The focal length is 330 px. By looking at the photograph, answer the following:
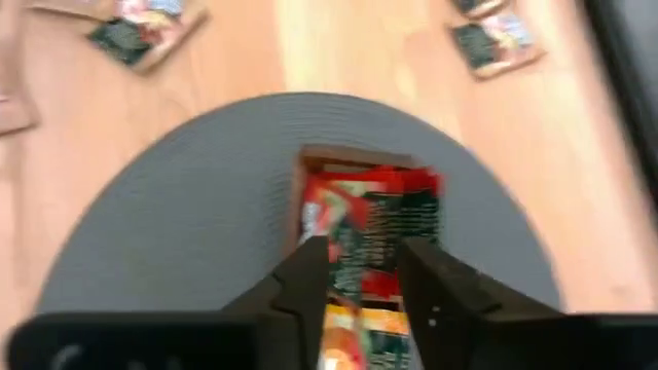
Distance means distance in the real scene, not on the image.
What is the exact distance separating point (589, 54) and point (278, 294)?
0.393 m

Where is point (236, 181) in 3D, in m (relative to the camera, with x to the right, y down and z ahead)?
(-0.069, -0.004, 0.244)

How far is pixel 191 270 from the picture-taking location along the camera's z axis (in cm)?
22.7

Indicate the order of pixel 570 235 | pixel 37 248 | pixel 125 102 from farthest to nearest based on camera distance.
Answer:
pixel 570 235 > pixel 125 102 > pixel 37 248

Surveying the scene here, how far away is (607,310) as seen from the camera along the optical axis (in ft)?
0.872

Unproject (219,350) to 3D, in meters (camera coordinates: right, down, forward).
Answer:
(-0.012, 0.018, 0.036)

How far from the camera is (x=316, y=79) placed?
0.894 ft

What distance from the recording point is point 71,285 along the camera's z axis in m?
0.214

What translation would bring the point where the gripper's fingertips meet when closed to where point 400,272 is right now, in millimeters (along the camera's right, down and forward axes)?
(10, 7, -9)

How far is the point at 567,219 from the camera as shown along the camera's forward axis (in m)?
0.278

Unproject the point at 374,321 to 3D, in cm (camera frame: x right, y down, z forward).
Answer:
(2.4, 7.3, 17.9)

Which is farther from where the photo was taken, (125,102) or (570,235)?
(570,235)

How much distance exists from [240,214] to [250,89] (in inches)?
3.89

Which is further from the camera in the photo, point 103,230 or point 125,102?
point 125,102

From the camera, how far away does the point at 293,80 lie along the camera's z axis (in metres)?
0.269

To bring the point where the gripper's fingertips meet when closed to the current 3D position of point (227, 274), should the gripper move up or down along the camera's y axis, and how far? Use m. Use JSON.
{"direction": "down", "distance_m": 0.043}

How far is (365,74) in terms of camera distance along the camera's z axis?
0.918 feet

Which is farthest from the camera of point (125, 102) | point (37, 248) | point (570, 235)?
point (570, 235)

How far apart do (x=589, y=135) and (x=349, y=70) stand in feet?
0.745

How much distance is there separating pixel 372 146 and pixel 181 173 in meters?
0.146

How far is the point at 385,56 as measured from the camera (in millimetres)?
287

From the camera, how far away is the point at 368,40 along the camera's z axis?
0.287 m

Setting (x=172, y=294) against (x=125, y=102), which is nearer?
(x=172, y=294)

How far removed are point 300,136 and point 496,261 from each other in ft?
0.598

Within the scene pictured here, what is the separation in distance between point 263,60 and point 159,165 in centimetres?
11.6

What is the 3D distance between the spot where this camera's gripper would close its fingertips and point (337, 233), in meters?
0.082

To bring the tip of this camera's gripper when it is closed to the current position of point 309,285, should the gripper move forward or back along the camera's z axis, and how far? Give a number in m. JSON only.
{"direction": "back", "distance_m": 0.039}
